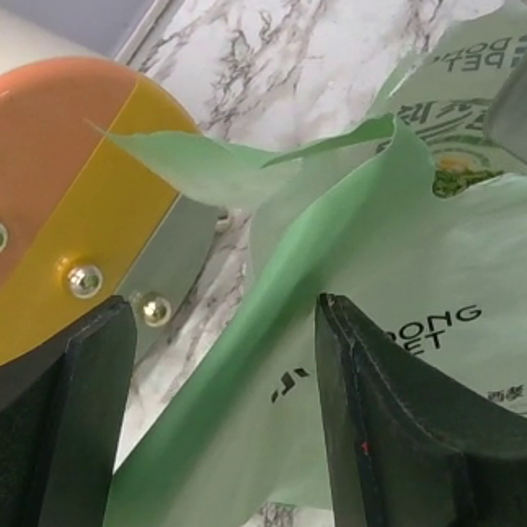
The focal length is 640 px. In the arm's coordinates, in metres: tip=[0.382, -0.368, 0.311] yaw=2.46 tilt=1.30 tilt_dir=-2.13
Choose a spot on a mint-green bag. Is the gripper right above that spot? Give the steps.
Mint-green bag: pixel (521, 283)
Where the gripper would land: (231, 315)
Error right in the image ≈ 0.066 m
Error up in the image ≈ 0.017 m
Image right, in the arm's axes = (cos(yaw), sin(yaw)) = (cos(2.46), sin(2.46)) = (-0.777, 0.630)
Image up, in the arm's axes = (-sin(yaw), cos(yaw)) = (-0.630, -0.777)
Move = error right × image right + error up × image up = 0.066 × (-0.777, 0.630) + 0.017 × (-0.630, -0.777) = (-0.062, 0.028) m
Target = tip + move = (0.382, -0.368) + (-0.062, 0.028) = (0.320, -0.340) m
Distance to move = √((-0.062)² + 0.028²) = 0.068 m
Lined up (within 0.02 m)? 0.068 ≥ 0.02, so no
